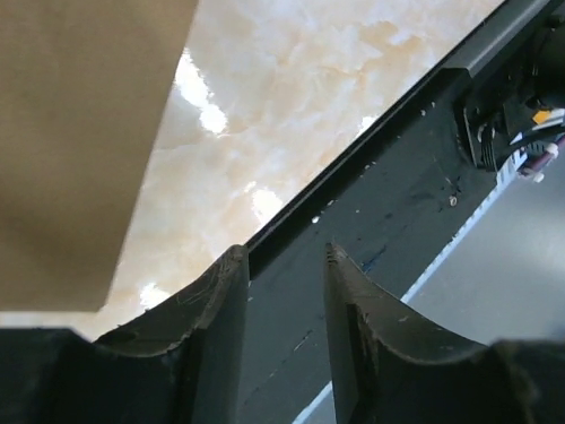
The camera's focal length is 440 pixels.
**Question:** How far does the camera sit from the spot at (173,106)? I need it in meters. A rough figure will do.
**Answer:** around 0.18 meters

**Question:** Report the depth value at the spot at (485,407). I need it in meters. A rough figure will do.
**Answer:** around 0.03 meters

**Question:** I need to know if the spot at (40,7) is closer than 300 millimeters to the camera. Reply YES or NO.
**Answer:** YES

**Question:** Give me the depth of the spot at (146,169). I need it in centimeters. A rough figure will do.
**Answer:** around 18 centimeters

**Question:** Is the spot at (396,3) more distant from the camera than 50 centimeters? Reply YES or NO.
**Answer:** NO

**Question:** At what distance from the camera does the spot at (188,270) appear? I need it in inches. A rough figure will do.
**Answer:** around 8 inches

